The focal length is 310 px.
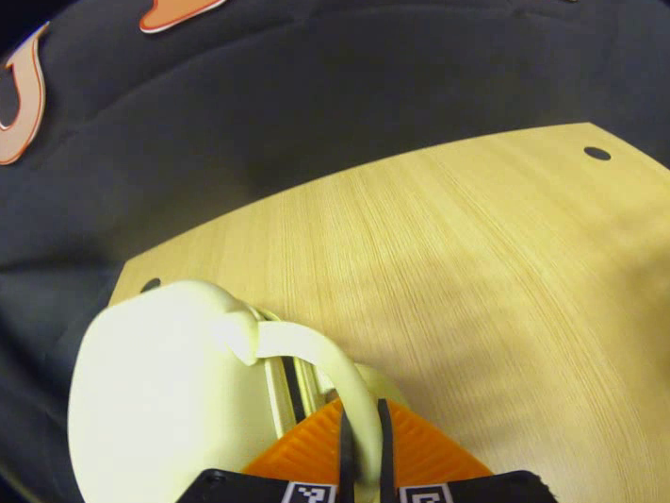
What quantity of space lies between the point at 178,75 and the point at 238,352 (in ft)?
1.09

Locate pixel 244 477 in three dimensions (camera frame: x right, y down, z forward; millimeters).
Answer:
(-31, 77, 65)

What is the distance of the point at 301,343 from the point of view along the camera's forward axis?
5.93 inches

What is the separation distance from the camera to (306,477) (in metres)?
0.07

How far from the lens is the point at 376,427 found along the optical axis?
4.15 inches

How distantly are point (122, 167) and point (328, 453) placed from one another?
43.1 centimetres

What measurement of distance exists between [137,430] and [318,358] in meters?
0.13

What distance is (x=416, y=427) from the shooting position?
0.10m

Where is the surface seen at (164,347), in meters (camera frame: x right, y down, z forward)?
(-0.103, 0.061, 0.150)

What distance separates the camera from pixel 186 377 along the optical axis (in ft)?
0.45

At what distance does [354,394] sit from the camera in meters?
0.12

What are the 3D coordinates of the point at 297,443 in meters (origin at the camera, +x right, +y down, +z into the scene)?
(-0.017, 0.082, 0.093)

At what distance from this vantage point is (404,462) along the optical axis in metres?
0.08

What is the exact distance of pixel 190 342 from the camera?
5.96 inches

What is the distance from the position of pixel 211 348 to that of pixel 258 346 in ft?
0.09

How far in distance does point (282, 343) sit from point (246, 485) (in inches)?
3.80

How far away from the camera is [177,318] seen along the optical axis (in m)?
0.16
